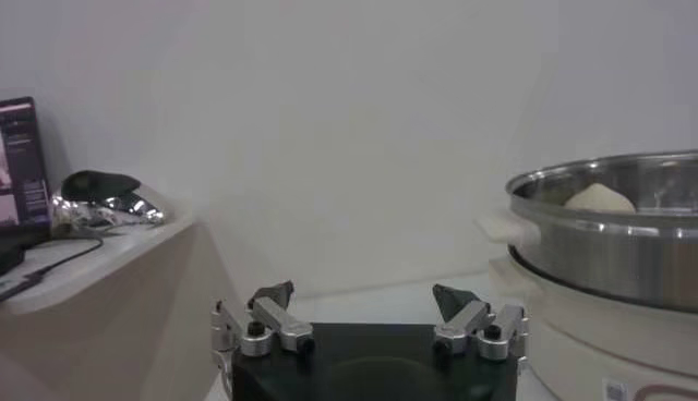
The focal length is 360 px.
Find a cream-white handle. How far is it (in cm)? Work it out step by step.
Location: (507, 229)
Edges: (475, 221), (539, 232)
Span in the image = sqrt((539 - 475)^2 + (232 - 221)^2) = 65 px
Physical span ≈ 6.5 cm
Depth = focal length * physical span / span in the image = 360 * 6.5 / 65 = 36.0 cm
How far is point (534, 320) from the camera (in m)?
0.394
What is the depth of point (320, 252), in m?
0.710
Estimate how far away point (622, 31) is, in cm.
61.9
